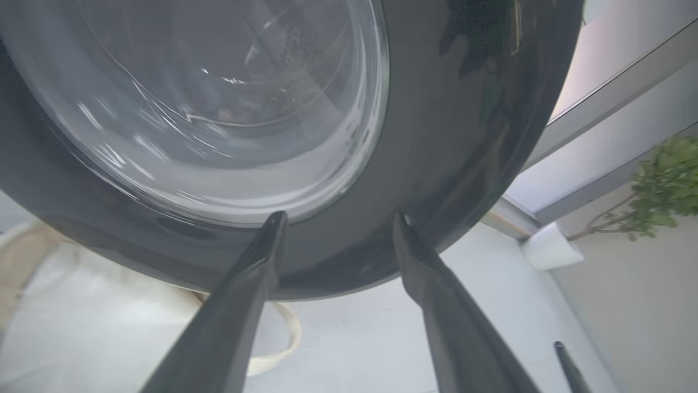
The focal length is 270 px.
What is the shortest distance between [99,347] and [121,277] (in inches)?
3.96

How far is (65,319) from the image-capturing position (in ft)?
1.183

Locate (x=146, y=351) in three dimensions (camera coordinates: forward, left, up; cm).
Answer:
(39.7, 30.7, -24.7)

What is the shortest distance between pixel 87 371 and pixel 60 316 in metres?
0.089

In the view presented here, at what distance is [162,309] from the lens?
1.453 ft

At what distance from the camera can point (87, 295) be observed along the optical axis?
389mm

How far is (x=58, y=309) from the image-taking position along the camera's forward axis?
36.2 centimetres

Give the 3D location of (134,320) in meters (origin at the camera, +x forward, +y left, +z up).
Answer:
(0.413, 0.338, -0.206)

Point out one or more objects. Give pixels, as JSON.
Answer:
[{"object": "potted plant", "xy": [660, 186]}]

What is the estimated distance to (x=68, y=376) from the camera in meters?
0.319

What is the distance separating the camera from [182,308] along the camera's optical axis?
46.0 centimetres

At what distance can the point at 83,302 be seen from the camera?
15.09 inches

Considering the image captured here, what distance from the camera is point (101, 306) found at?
0.395 metres
